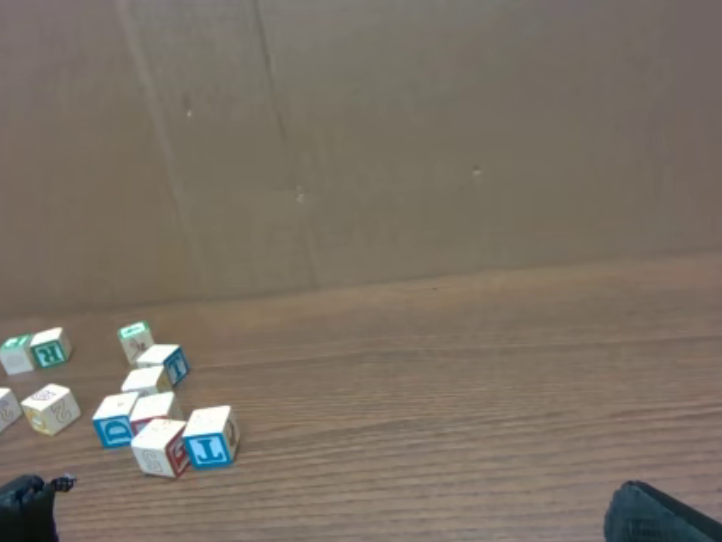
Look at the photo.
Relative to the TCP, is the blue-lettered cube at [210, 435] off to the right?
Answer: no
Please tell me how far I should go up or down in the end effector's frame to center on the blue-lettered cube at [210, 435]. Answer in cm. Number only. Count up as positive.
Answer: -17.1
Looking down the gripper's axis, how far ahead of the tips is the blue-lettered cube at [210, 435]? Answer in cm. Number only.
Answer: 24.0
